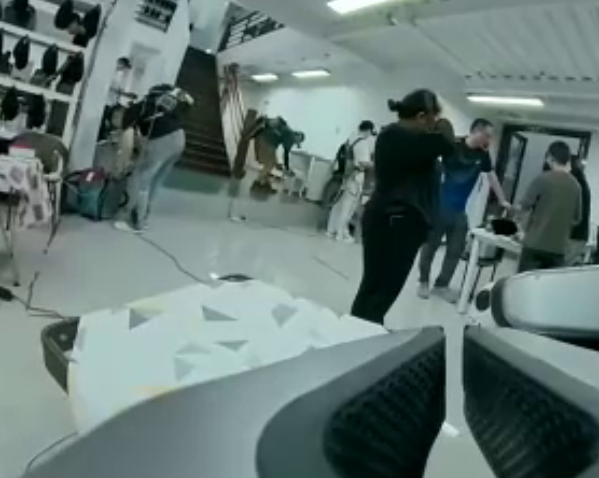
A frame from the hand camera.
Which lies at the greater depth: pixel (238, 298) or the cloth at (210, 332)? pixel (238, 298)
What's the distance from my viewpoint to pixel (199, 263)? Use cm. 297.0 cm
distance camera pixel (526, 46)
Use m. 2.535 m
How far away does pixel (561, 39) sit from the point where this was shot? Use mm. 2089 mm
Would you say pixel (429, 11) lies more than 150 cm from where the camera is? yes
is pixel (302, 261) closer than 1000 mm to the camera no
